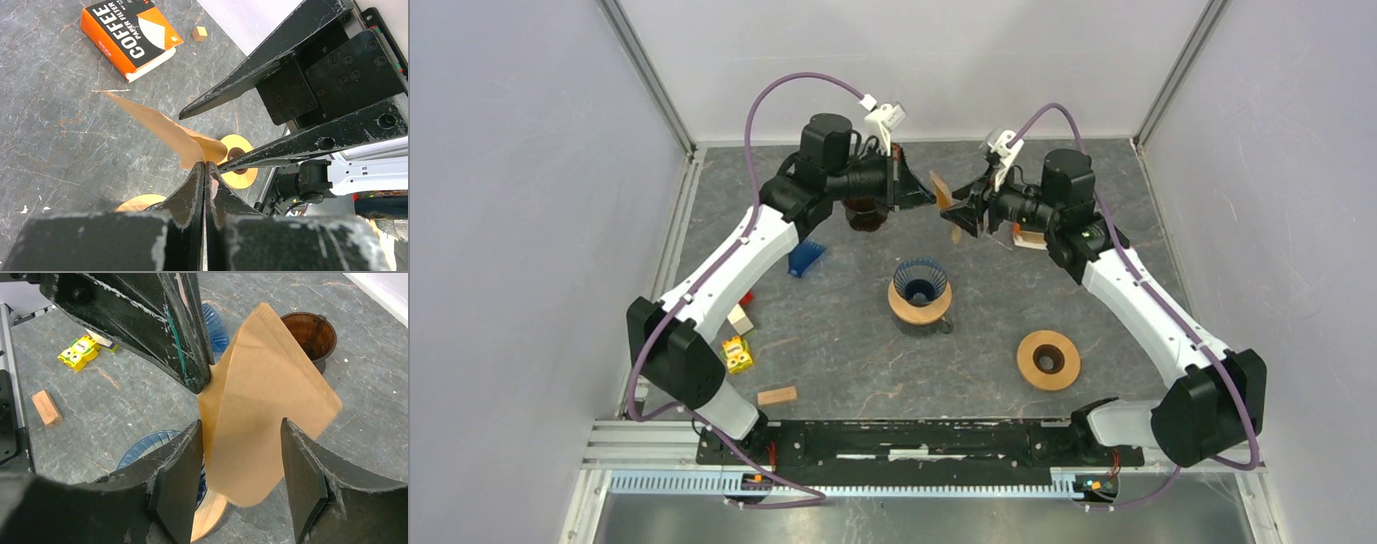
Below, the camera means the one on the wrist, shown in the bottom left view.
the filter at pixel x=266, y=400 separation from fingertips: 0.7 in
